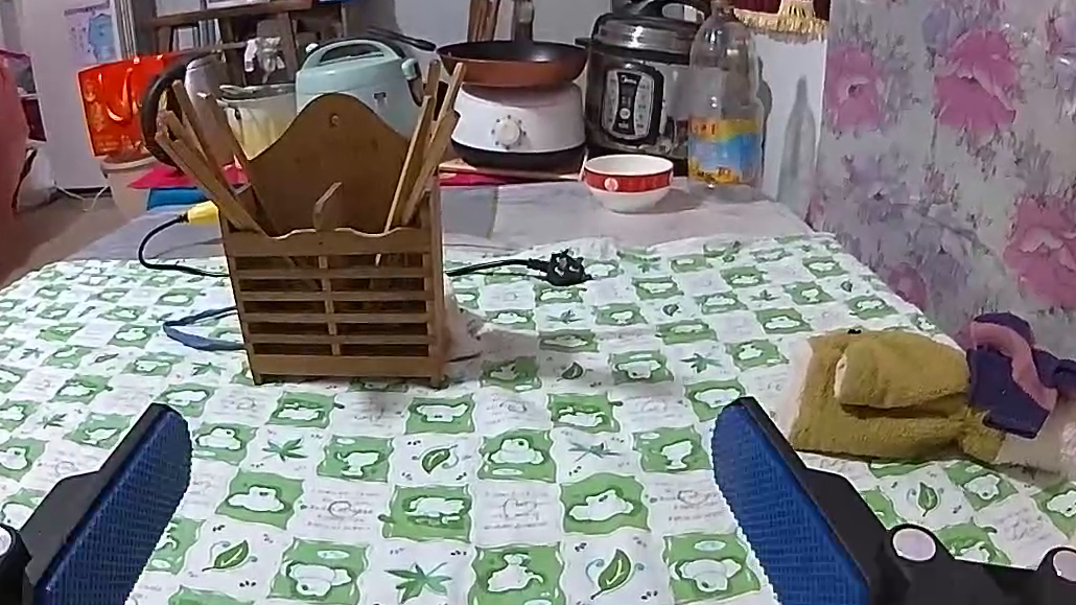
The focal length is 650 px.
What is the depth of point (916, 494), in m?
0.26
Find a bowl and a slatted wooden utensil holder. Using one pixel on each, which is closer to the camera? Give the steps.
Bowl: pixel (622, 182), depth ≈ 79.4 cm
Slatted wooden utensil holder: pixel (326, 304), depth ≈ 42.8 cm
Compare the depths: 42.8 < 79.4
Closer to the camera: slatted wooden utensil holder
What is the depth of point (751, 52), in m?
0.83
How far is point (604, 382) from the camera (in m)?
0.42
